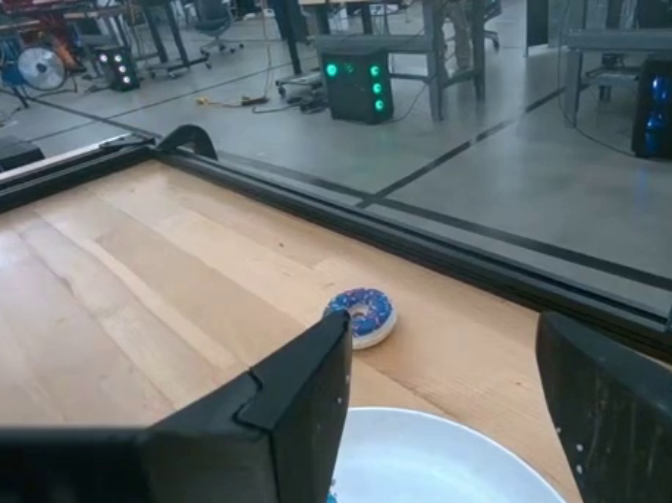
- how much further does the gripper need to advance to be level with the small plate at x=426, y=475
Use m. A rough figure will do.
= 0.07
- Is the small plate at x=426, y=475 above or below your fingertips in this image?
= below
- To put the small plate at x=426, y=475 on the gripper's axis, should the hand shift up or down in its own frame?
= down
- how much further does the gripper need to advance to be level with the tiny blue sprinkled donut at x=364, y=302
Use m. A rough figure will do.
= 0.19
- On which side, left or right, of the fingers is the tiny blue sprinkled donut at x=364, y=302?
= left
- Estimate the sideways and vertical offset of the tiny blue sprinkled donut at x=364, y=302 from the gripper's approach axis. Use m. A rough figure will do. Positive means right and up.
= (-0.03, -0.08)
